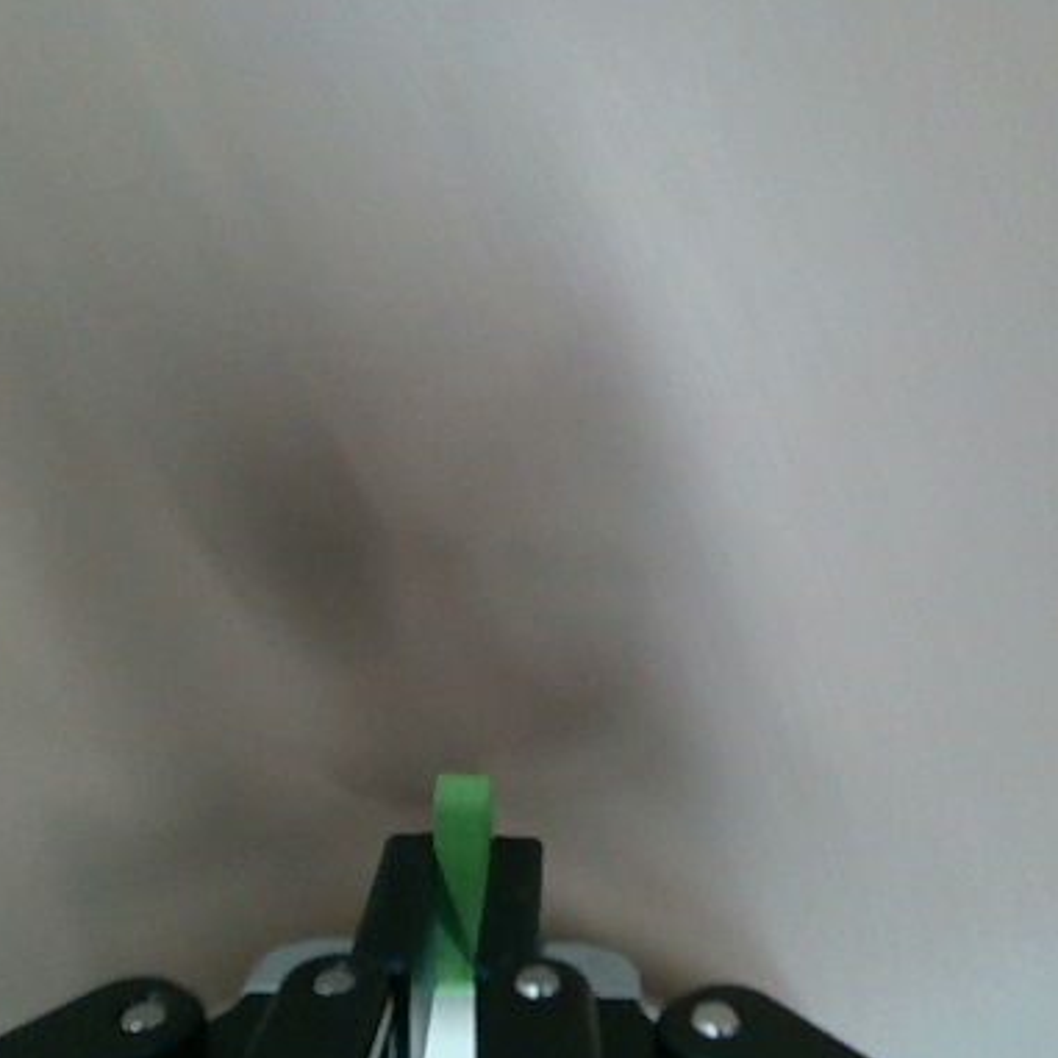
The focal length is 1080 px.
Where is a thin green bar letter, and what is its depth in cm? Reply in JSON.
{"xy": [462, 853], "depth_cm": 16.0}
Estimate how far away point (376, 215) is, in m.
0.182
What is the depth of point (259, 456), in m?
0.188
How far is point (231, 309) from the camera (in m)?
0.184
